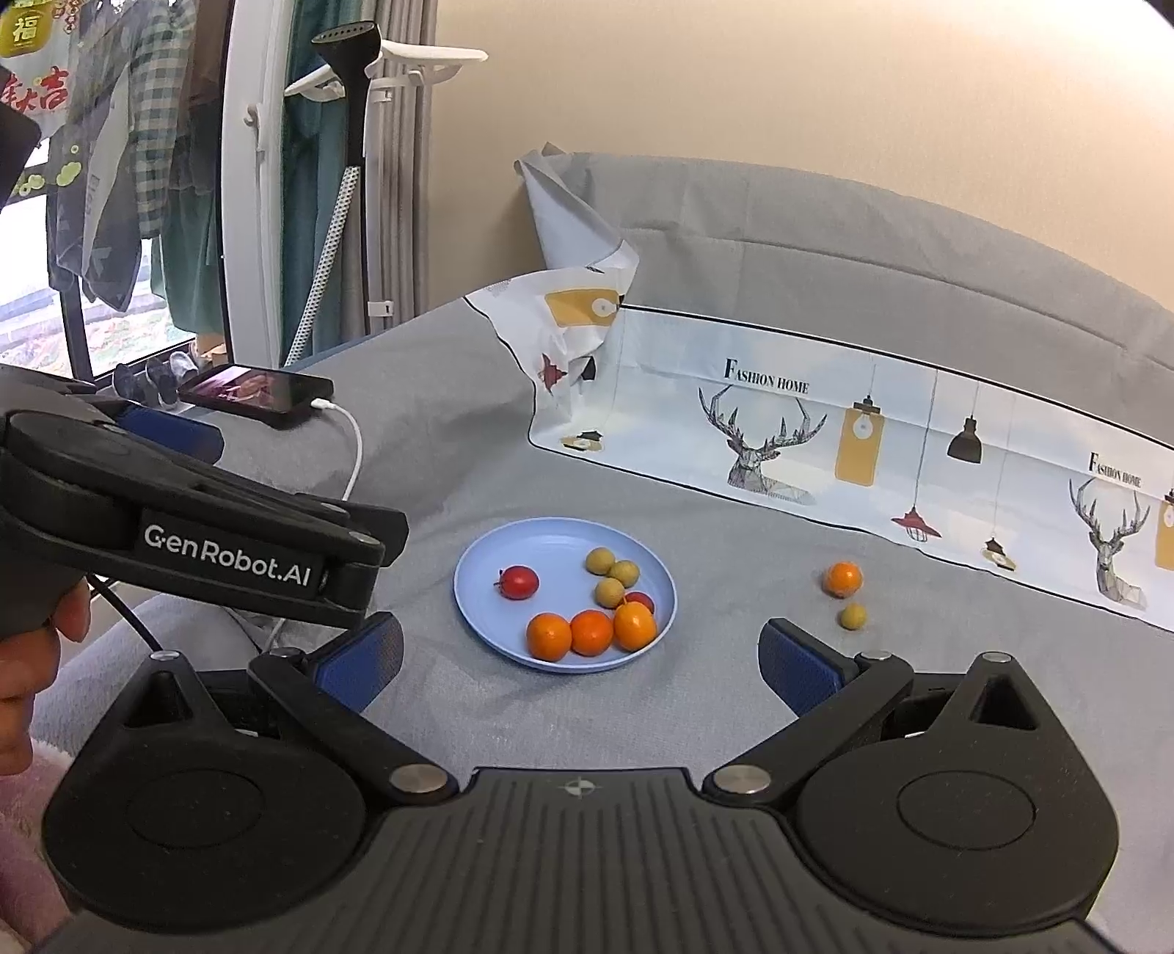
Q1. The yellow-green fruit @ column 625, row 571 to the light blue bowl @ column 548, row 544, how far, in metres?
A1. It comes to 0.085 m.

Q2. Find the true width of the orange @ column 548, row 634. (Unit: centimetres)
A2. Just about 3.5 cm.

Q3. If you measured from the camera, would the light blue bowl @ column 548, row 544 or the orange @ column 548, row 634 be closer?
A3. The orange sits closer.

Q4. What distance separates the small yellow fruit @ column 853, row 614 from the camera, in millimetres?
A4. Somewhere near 474 mm.

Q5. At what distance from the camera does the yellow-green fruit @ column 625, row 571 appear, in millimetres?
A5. I'd estimate 506 mm.

